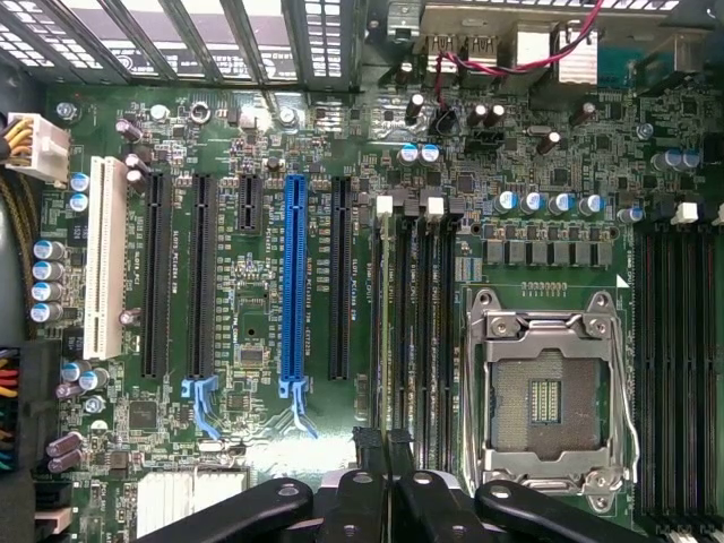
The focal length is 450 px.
Checking: how far is the point at [87, 45] from my camera right now? Write numbers in words.
=> Seven inches
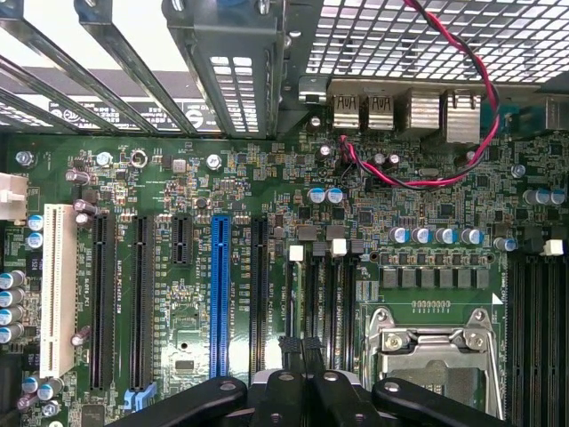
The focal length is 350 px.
Checking: how far is the point at [42, 324] from my camera right now? Write numbers in words.
=> Seven inches
